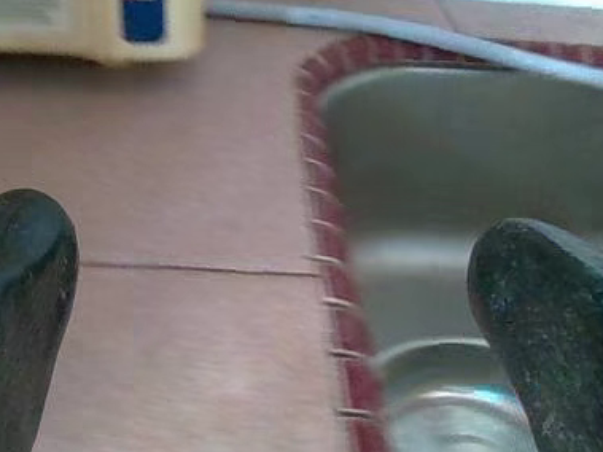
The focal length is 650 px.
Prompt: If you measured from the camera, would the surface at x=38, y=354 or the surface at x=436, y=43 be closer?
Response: the surface at x=38, y=354

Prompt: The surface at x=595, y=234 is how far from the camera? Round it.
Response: 18 inches

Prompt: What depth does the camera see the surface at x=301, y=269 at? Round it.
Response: 9 inches

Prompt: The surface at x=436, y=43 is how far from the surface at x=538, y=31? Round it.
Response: 3 inches

